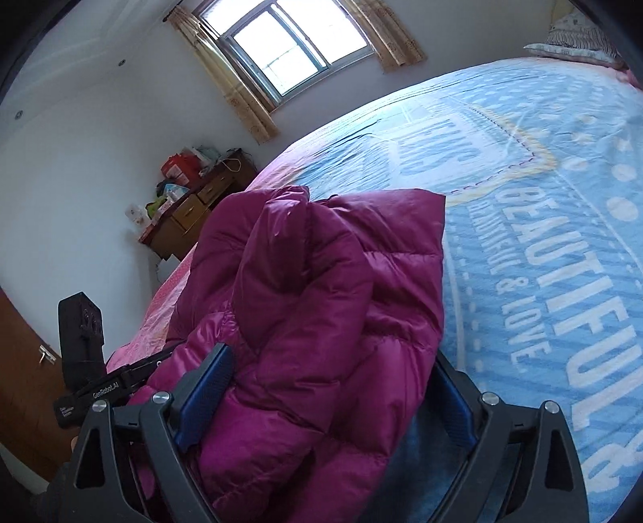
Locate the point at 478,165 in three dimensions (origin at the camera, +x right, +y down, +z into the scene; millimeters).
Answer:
(161, -114, 201)

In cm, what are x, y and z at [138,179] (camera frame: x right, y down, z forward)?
(-166.1, -86.8, 164.3)

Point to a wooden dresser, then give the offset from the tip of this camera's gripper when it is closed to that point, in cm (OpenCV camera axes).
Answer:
(189, 213), offset (-94.0, -47.6, 138.8)

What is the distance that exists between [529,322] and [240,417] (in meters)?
0.140

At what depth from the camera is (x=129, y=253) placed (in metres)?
1.522

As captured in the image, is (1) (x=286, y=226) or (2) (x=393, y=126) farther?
(2) (x=393, y=126)

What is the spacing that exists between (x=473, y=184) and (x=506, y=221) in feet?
0.220

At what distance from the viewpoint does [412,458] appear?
0.274 feet

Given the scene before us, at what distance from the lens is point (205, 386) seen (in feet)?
0.268

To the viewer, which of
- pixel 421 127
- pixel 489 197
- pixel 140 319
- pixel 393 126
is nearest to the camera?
pixel 489 197

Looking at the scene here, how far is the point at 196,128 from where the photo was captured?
1950mm

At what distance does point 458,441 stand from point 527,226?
0.144 metres

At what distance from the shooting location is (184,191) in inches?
67.88

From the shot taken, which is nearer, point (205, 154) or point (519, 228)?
point (519, 228)

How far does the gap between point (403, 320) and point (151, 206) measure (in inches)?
82.84

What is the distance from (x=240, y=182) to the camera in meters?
2.000

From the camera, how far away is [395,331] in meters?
0.094

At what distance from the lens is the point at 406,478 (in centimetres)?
7.8
